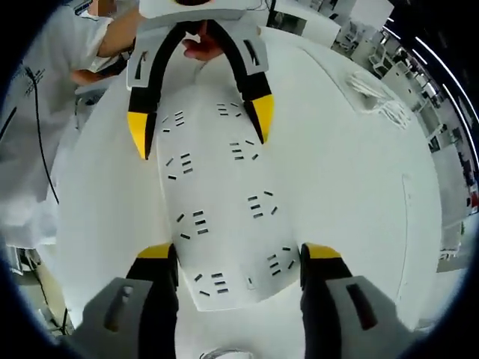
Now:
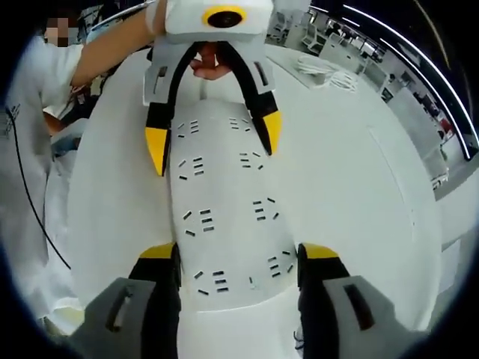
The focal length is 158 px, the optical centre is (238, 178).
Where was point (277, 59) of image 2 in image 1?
[328, 67]
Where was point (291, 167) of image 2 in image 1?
[285, 201]
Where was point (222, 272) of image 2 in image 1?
moved
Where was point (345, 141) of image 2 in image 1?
[370, 187]
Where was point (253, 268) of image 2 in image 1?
moved
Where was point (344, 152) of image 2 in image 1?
[363, 202]
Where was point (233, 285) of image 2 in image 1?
moved
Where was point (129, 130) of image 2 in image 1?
hidden
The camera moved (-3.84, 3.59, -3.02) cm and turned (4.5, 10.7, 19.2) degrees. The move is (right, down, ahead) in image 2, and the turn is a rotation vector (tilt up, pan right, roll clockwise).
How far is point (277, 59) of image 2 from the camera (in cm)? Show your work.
Same point in image 1: (328, 67)
Lens distortion: too large to triangulate
Depth by eye ≈ 34.8 cm
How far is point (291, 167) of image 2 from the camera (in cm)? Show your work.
Same point in image 1: (285, 201)
Lens distortion: small
Corrected for the turn = (285, 201) rotated by (-4.5, -10.7, -19.2) degrees = (262, 201)
Parallax in y = 201 − 167 = 34 px
Pixels from centre = 201 − 178 = 23 px
Depth = (focal length × move down − pixels from centre × move ahead) / parallax = (158 × 3.59 − 23 × (-3.02)) / 34 = (567.22 − (-69.46)) / 34 = 636.68 / 34 = 18.7 cm
